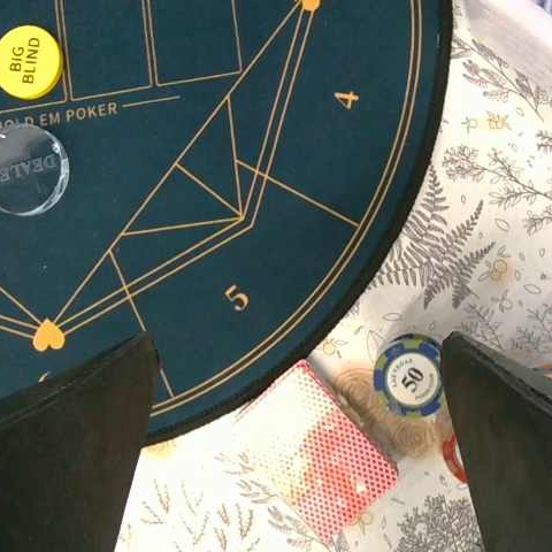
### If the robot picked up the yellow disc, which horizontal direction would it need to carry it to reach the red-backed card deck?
Right.

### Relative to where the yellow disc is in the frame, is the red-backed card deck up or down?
Down.

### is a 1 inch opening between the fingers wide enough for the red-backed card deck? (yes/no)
No.

